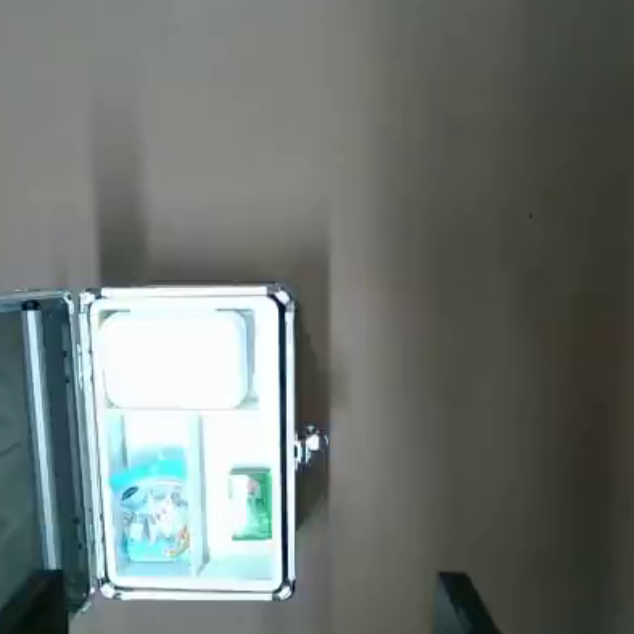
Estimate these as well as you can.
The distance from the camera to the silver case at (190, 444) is 51.9 centimeters.
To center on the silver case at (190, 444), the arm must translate left.
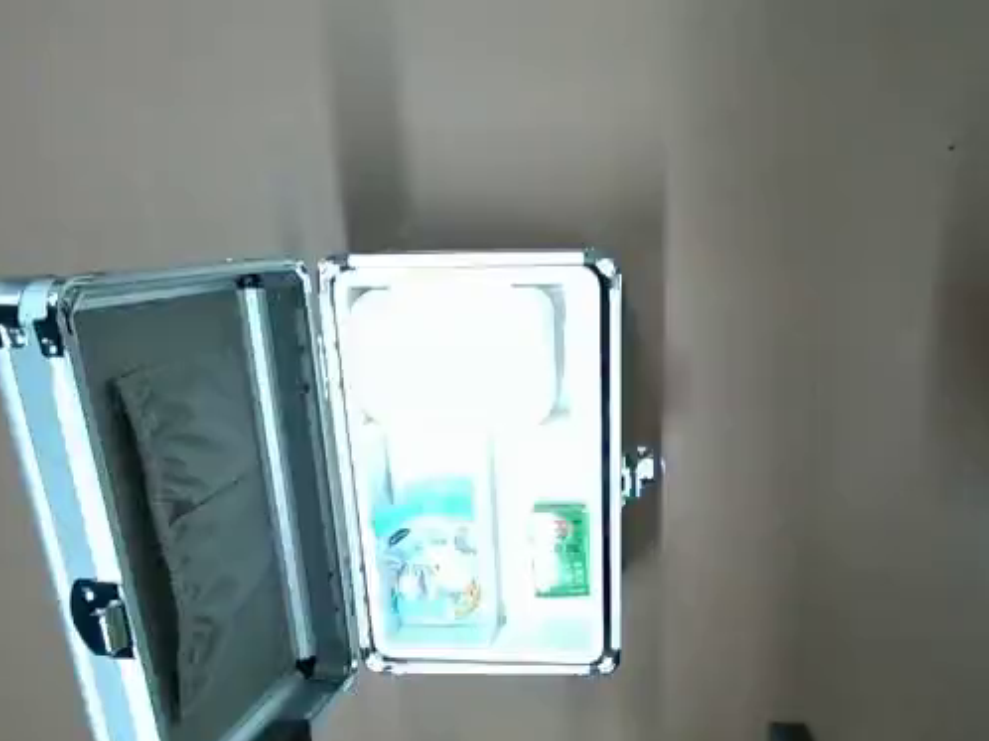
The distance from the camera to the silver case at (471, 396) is 43.4 centimeters.
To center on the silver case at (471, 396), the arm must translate left.
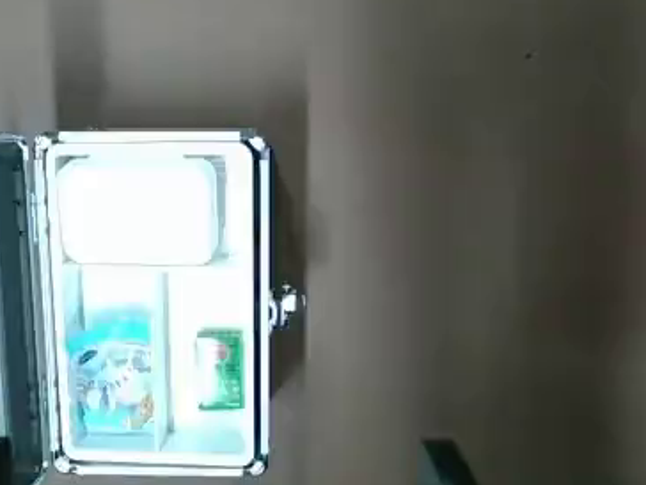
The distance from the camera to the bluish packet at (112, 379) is 53.3 centimeters.
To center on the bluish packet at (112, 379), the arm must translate left.
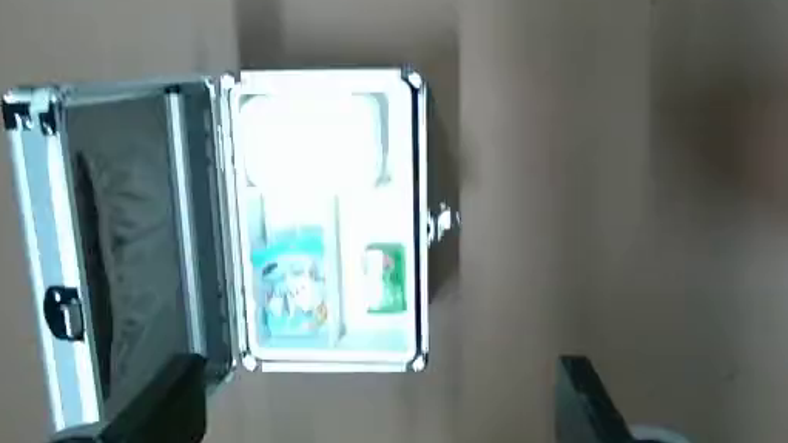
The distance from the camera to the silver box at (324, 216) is 51.8 centimeters.
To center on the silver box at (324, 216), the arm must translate left.
